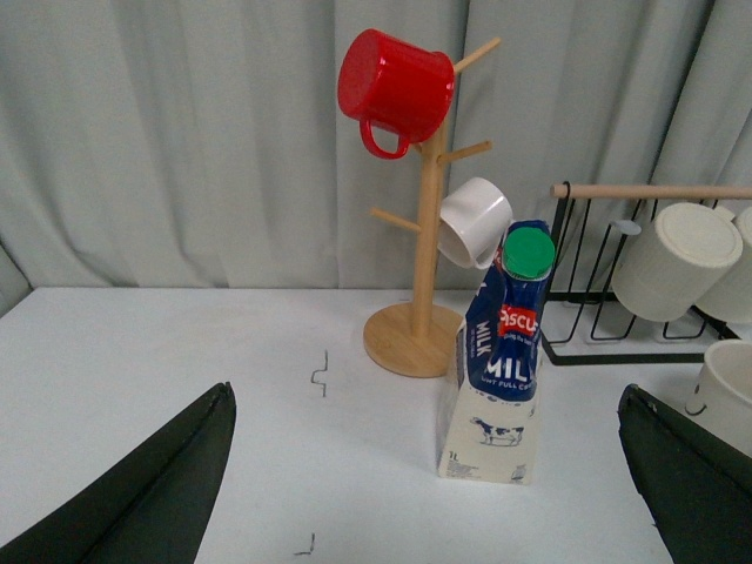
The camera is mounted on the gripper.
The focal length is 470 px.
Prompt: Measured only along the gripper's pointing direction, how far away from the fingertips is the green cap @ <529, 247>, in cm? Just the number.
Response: 17.1

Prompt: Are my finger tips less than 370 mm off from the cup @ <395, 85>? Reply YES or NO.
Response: YES

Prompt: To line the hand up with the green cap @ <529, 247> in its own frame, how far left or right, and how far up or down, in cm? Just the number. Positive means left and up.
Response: -8.1, -4.6

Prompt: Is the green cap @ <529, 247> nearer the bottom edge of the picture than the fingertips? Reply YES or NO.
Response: NO

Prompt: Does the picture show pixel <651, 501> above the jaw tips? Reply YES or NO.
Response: NO

